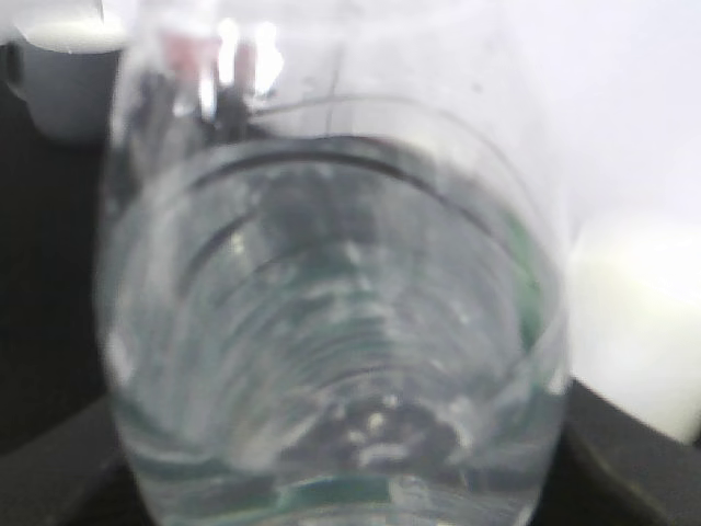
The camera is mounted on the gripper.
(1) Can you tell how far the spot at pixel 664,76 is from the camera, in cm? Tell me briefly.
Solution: The spot at pixel 664,76 sits 33.0 cm from the camera.
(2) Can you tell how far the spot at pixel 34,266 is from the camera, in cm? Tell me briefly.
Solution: The spot at pixel 34,266 sits 31.3 cm from the camera.
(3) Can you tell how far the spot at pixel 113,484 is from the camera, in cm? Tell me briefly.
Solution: The spot at pixel 113,484 sits 6.4 cm from the camera.
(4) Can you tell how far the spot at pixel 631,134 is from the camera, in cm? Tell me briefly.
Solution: The spot at pixel 631,134 sits 35.3 cm from the camera.
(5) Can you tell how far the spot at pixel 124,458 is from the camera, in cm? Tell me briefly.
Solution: The spot at pixel 124,458 sits 6.8 cm from the camera.
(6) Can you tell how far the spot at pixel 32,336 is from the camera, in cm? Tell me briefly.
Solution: The spot at pixel 32,336 sits 27.5 cm from the camera.
